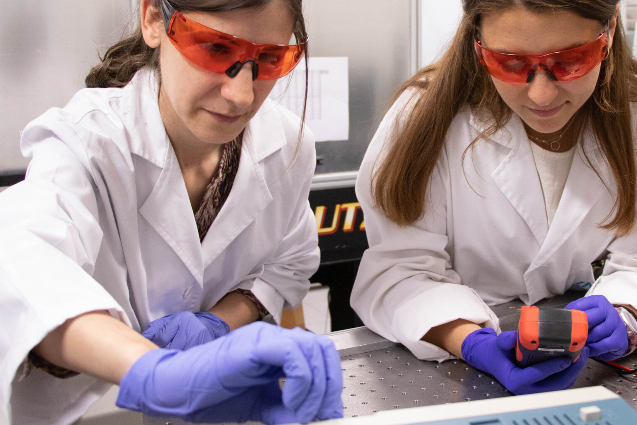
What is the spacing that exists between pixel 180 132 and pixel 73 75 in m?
0.95

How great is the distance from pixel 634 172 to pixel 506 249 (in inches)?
10.1

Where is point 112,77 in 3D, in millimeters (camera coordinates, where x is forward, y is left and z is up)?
(1208, 330, 219)

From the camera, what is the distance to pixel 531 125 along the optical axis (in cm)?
118

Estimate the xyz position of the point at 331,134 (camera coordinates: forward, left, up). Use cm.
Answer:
(229, -4, 24)

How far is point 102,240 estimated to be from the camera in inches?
40.4

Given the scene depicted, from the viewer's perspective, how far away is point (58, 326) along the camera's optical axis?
2.45ft

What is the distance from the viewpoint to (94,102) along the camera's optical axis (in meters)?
1.09

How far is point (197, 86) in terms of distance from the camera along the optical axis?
100cm

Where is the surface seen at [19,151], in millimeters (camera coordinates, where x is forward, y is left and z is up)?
(1932, 755, 157)

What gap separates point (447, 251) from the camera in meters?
1.34

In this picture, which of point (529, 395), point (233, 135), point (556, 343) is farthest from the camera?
point (233, 135)

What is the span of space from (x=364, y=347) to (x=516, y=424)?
57 centimetres

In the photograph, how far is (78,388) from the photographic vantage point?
82 centimetres

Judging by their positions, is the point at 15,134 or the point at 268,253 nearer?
the point at 268,253

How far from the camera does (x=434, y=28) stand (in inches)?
177

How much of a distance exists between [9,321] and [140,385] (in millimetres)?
197

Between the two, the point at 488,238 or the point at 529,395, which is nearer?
the point at 529,395

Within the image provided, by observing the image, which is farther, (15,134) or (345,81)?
(345,81)

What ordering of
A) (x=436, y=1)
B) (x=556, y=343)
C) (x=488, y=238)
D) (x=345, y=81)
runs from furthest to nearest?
(x=436, y=1), (x=345, y=81), (x=488, y=238), (x=556, y=343)

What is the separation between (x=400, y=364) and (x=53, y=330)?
0.54 m

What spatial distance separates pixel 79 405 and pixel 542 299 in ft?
2.72

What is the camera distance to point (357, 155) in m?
2.33
